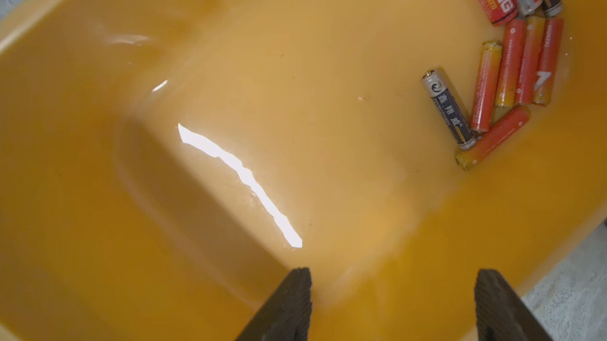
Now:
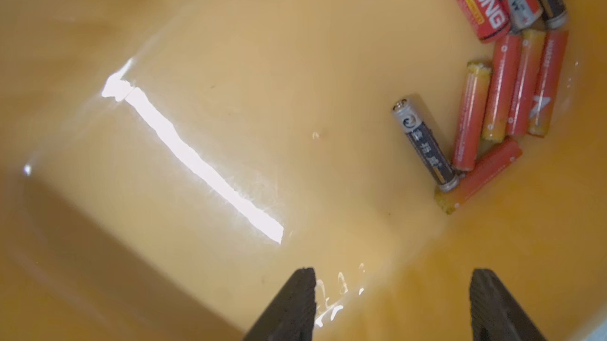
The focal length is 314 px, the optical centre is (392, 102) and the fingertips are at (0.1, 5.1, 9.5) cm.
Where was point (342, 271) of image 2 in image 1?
[373, 219]
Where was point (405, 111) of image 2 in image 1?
[433, 78]
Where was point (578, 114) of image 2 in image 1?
[573, 86]
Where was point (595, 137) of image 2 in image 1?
[588, 100]
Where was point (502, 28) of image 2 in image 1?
[510, 12]
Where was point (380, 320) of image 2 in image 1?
[408, 261]
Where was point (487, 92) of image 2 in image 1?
[499, 66]
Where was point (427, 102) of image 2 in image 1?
[449, 74]
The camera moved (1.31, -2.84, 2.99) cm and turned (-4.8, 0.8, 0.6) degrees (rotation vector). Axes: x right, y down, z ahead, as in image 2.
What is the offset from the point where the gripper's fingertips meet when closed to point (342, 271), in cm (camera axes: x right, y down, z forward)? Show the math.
In image 1: (373, 219)
Lens distortion: small
With the camera's turn undone = (373, 219) rotated by (4.8, -0.8, -0.6) degrees = (370, 190)
Parallax in y = 190 - 271 = -81 px
Pixels from centre = 190 - 102 = 88 px
Depth = (focal length * move down - pixels from centre * move ahead) / parallax = (314 * (-2.84) - 88 * 2.99) / (-81) = (-891.76 - 263.12) / (-81) = -1154.88 / (-81) = 14.3 cm
Right of the camera ~ -2.3 cm
Down from the camera ~ 7.2 cm
From the fingertips = (right, down, depth) - fingertips = (-2.3, 7.2, 14.3) - (0.1, 5.1, 9.5) = (-2.4, 2.1, 4.8) cm
Would the fingertips close on that exact spot? no
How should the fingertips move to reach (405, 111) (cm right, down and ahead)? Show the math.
In image 1: (433, 78)
Lens distortion: small
With the camera's turn undone = (433, 78) rotated by (4.8, -0.8, -0.6) degrees = (429, 51)
Parallax in y = 51 - 111 = -60 px
Pixels from centre = 51 - 102 = -51 px
Depth = (focal length * move down - pixels from centre * move ahead) / parallax = (314 * (-2.84) - (-51) * 2.99) / (-60) = (-891.76 - (-152.49)) / (-60) = -739.27 / (-60) = 12.3 cm
Right of the camera = (x - centre x) * depth / focal length = (405 - 392) * 12.3 / 314 = 0.5 cm
Down from the camera = (y - centre y) * depth / focal length = (111 - 102) * 12.3 / 314 = 0.4 cm
From the fingertips = (right, down, depth) - fingertips = (0.5, 0.4, 12.3) - (0.1, 5.1, 9.5) = (0.4, -4.7, 2.8) cm
Would the fingertips close on that exact spot? no
